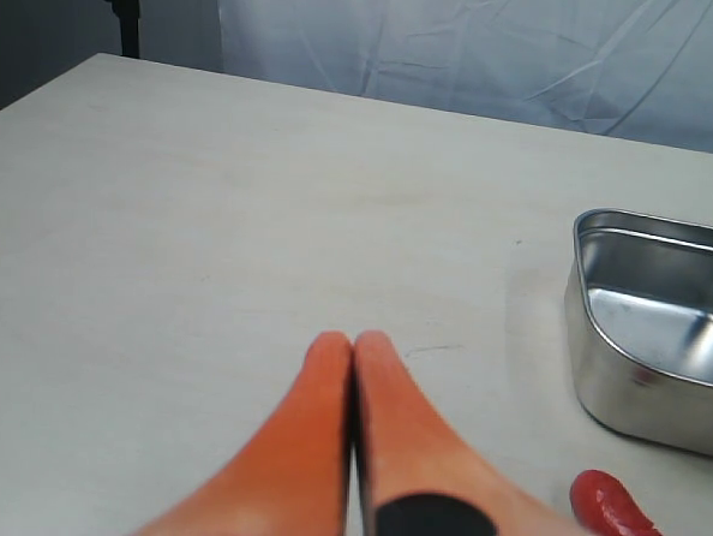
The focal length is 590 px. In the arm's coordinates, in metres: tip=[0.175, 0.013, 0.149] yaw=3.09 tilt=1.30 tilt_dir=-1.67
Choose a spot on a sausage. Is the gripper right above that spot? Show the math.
Sausage: at (611, 506)
Spot straight below the gripper: below the image
Offset right in the image ≈ 0.138 m
Offset up in the image ≈ 0.061 m
Image right, in the arm's axes = (cos(yaw), sin(yaw)) = (cos(3.09), sin(3.09)) = (-0.999, 0.052)
Image up, in the arm's axes = (-sin(yaw), cos(yaw)) = (-0.052, -0.999)
Move = offset right · image right + offset up · image up = 0.138 · (-0.999, 0.052) + 0.061 · (-0.052, -0.999) = (-0.141, -0.054) m
New position = tip + move = (0.175, 0.013) + (-0.141, -0.054) = (0.034, -0.041) m
Distance to move = √((-0.141)² + (-0.054)²) = 0.151 m
Lined up (within 0.02 m)? 0.151 ≥ 0.02, so no
